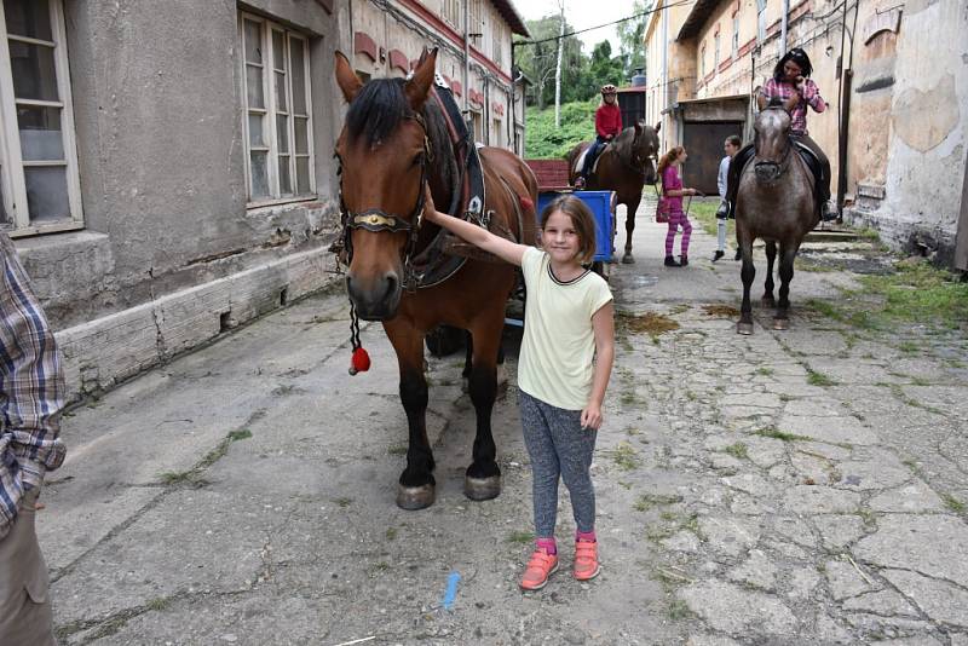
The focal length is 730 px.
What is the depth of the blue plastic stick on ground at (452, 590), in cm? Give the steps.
Opposite edges: (455, 572), (446, 608)
Actual size ≈ 14.0 cm
Apparent size = √((455 − 446)² + (608 − 572)²) = 37 px
Distance = focal length × actual size ÷ apparent size = 730 × 14.0 ÷ 37 = 276.2 cm
